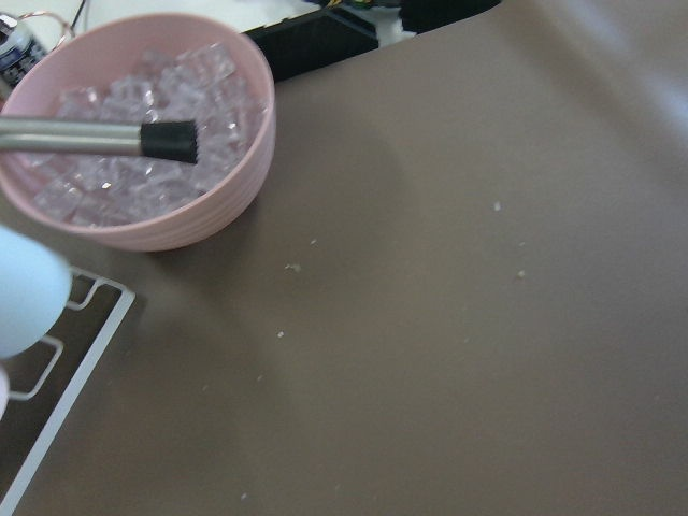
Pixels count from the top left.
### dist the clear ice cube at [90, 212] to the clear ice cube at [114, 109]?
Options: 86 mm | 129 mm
86 mm

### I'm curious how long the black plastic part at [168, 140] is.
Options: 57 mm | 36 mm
36 mm

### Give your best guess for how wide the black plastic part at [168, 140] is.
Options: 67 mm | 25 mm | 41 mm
25 mm

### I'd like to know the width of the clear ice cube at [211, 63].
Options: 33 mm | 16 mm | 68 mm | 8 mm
33 mm

